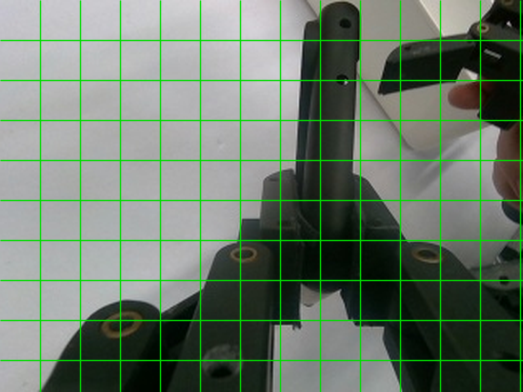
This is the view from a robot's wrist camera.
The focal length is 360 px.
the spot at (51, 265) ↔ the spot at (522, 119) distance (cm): 29
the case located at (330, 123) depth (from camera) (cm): 9
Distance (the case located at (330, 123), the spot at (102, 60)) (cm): 23
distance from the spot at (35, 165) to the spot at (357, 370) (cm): 27
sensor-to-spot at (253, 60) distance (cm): 31
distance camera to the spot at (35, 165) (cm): 22
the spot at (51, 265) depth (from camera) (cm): 21
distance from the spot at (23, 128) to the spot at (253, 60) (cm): 18
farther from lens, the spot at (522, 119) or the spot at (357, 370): spot at (357, 370)
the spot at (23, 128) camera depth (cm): 23
